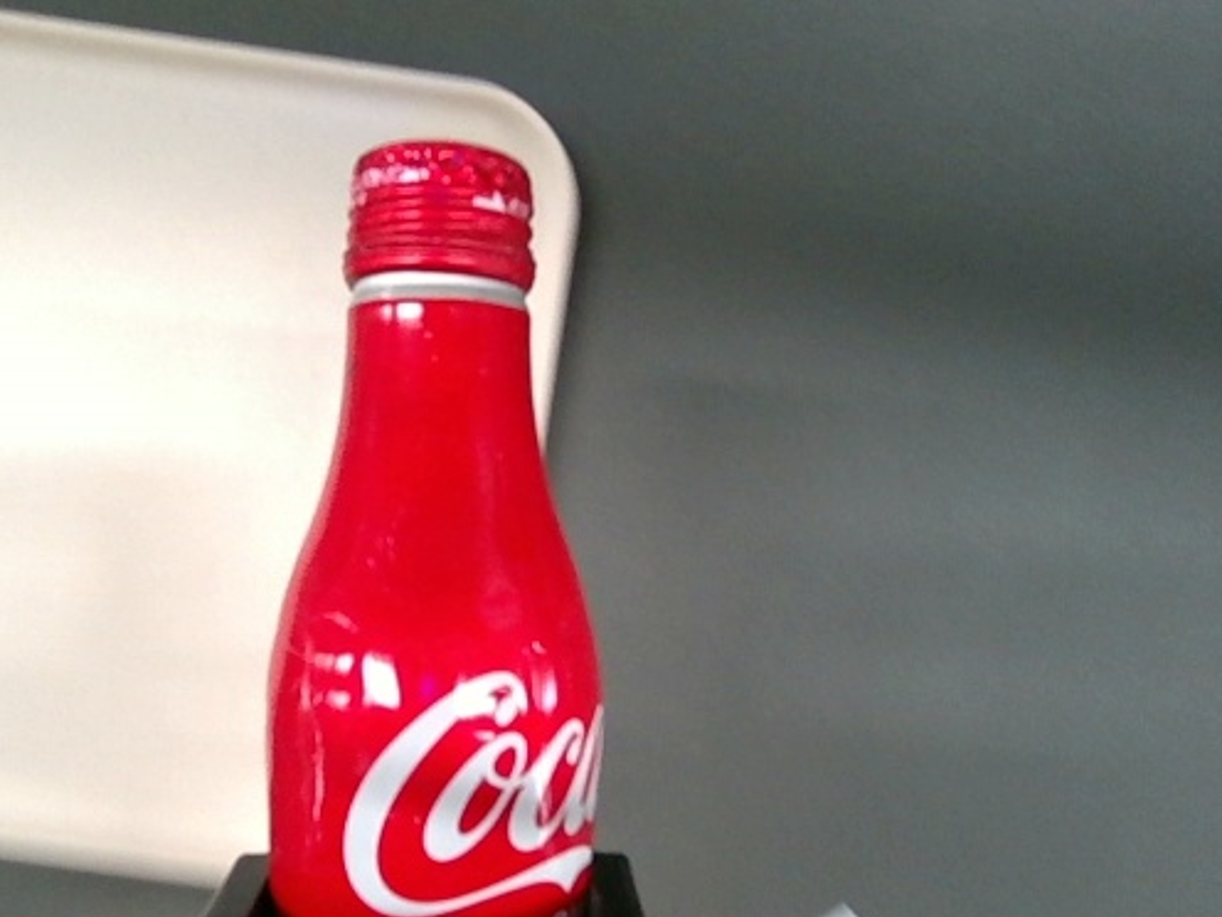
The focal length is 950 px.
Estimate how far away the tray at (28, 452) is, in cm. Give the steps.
True size ≈ 26.6 cm
Edge pixels: (26, 858), (139, 35)
Apparent size = √((139 − 26)² + (858 − 35)²) = 831 px
Distance from the camera = focal length × true size / apparent size = 950 × 26.6 / 831 = 30.4 cm
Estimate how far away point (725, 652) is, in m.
0.318
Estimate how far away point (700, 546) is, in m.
0.312
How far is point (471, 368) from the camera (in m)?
0.128
